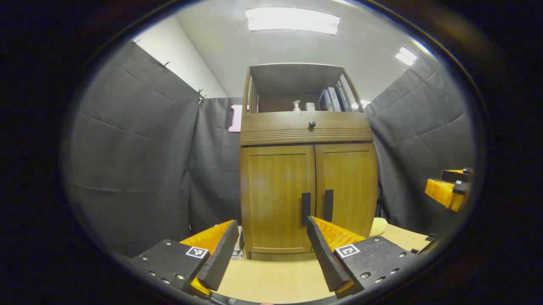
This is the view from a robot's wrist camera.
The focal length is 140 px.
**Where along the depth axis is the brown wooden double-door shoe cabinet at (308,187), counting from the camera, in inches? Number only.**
19.7

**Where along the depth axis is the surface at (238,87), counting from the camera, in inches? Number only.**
93.0

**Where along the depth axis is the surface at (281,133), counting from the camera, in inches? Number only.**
21.0

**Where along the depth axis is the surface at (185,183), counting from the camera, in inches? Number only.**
39.4

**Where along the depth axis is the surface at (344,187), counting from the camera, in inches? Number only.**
19.0

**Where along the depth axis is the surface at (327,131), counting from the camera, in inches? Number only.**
19.8

